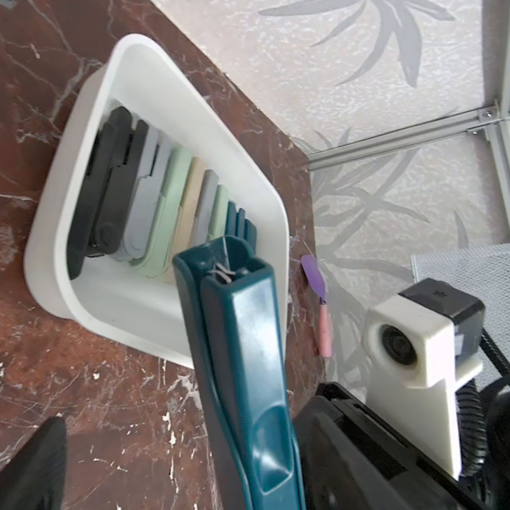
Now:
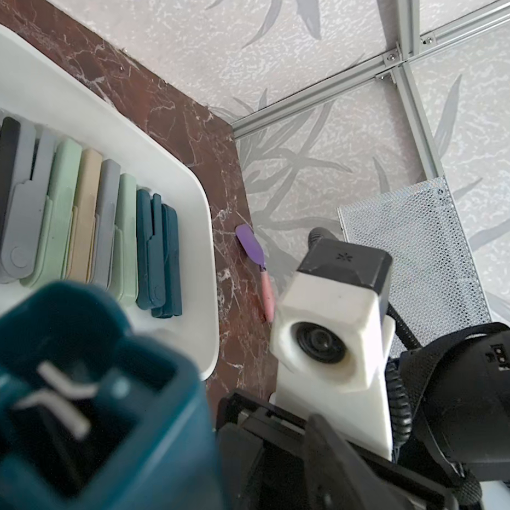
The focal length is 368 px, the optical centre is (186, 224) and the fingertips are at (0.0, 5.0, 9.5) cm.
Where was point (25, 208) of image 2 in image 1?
[144, 199]
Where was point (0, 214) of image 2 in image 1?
[126, 200]
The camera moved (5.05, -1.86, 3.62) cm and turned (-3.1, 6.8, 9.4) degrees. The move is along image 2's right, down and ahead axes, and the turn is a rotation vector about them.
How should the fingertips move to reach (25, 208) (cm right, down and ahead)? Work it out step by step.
Match in image 1: (144, 199)
Lens distortion: small
Without the rotation = (144, 199) rotated by (3.1, -6.8, -9.4) degrees = (94, 189)
Disparity in x = 94 - 25 = 69 px
Pixels from centre = 94 - 186 = -92 px
Depth = (focal length · move right - pixels from centre · move ahead) / disparity = (368 · 5.05 - (-92) · 3.62) / 69 = (1858.4 - (-333.04)) / 69 = 2191.44 / 69 = 31.8 cm
Right of the camera = (x - centre x) · depth / focal length = (25 - 186) · 31.8 / 368 = -13.9 cm
Down from the camera = (y - centre y) · depth / focal length = (208 - 224) · 31.8 / 368 = -1.4 cm
From the fingertips = (right, down, depth) - fingertips = (-13.9, -1.4, 31.8) - (0.0, 5.0, 9.5) = (-13.9, -6.4, 22.3) cm
Would the fingertips close on that exact spot? no
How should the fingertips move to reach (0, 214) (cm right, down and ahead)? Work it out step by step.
Match in image 1: (126, 200)
Lens distortion: small
Without the rotation = (126, 200) rotated by (3.1, -6.8, -9.4) degrees = (75, 193)
Disparity in x = 75 - 0 = 75 px
Pixels from centre = 75 - 186 = -111 px
Depth = (focal length · move right - pixels from centre · move ahead) / disparity = (368 · 5.05 - (-111) · 3.62) / 75 = (1858.4 - (-401.82)) / 75 = 2260.22 / 75 = 30.1 cm
Right of the camera = (x - centre x) · depth / focal length = (0 - 186) · 30.1 / 368 = -15.2 cm
Down from the camera = (y - centre y) · depth / focal length = (214 - 224) · 30.1 / 368 = -0.8 cm
From the fingertips = (right, down, depth) - fingertips = (-15.2, -0.8, 30.1) - (0.0, 5.0, 9.5) = (-15.2, -5.8, 20.6) cm
Would the fingertips close on that exact spot? no
